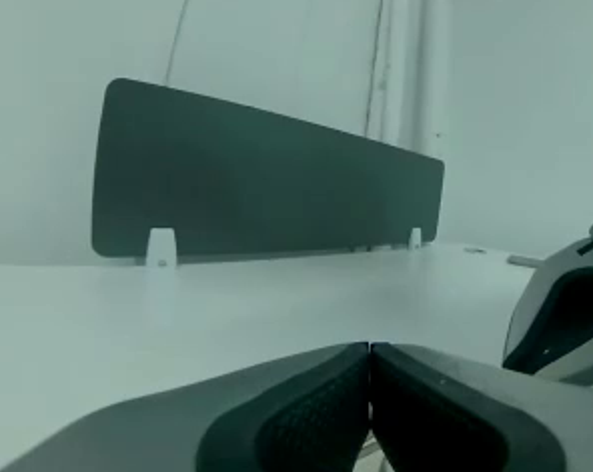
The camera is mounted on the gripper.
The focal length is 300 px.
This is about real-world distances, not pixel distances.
- point-to-point distance the point at (403, 243)–the point at (417, 85): 546 millimeters
- the point at (311, 373) z-depth: 87 millimeters
- which nearer the point at (215, 45) vs the point at (191, 335): the point at (191, 335)
- depth at the point at (403, 243): 768 millimeters
- the point at (417, 85)/the point at (585, 197) farther from lens: the point at (417, 85)
- the point at (365, 125) depth estimate: 795 millimeters
